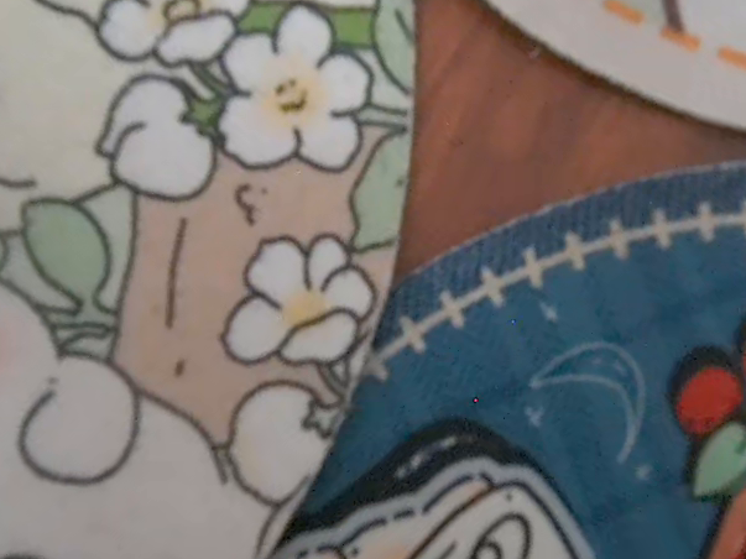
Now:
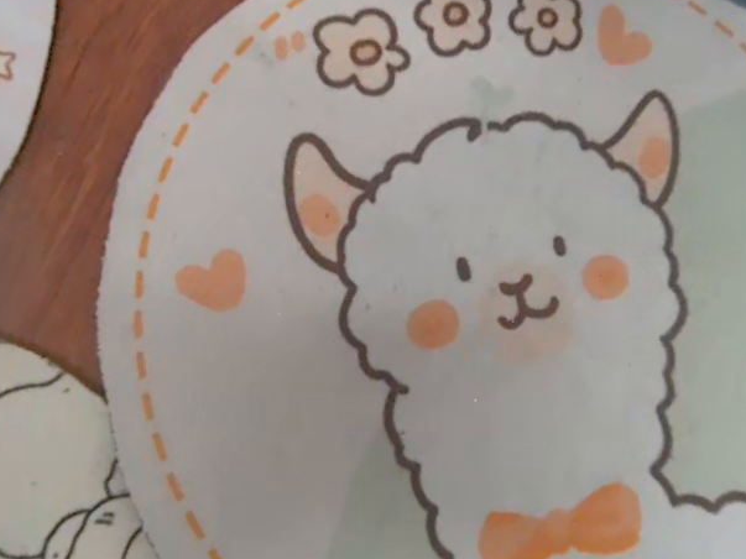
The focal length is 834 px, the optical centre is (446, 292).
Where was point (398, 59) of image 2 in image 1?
out of view
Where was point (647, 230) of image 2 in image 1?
out of view
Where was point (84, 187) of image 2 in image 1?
out of view
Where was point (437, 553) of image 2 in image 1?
out of view
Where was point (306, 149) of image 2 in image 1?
out of view
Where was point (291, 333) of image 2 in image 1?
out of view
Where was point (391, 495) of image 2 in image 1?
out of view
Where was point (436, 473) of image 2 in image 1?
out of view
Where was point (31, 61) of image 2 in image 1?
out of view
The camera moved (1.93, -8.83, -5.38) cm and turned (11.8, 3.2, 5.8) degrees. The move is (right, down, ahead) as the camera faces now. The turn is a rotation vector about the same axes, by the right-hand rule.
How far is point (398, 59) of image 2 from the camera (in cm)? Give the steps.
Match in image 1: out of view, so can't triangulate
Depth by eye ≈ 18.7 cm
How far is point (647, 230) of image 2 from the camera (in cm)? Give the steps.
Match in image 1: out of view, so can't triangulate
Depth by eye ≈ 19.0 cm
